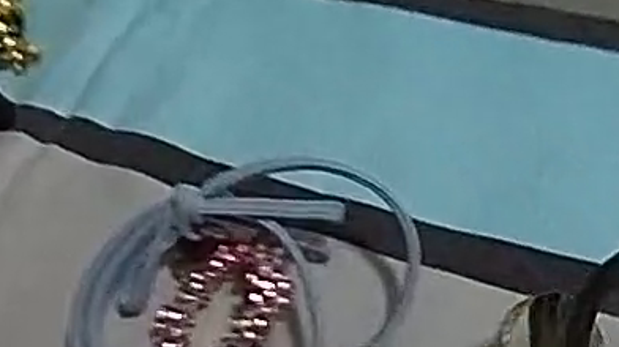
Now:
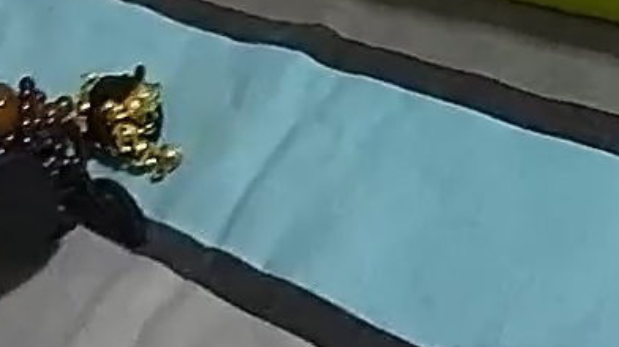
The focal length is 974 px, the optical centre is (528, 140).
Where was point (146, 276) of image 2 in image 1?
[9, 148]
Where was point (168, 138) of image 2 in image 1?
[29, 37]
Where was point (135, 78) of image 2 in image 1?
out of view
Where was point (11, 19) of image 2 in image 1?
out of view
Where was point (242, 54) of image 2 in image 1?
out of view
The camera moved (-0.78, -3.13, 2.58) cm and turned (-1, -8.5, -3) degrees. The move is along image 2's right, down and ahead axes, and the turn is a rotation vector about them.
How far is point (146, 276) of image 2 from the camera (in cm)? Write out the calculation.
In image 1: (9, 148)
Lens distortion: too large to triangulate
Depth by eye ~ 16.3 cm
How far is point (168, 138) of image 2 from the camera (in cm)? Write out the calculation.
In image 1: (29, 37)
Lens distortion: too large to triangulate
Depth by eye ~ 18.5 cm
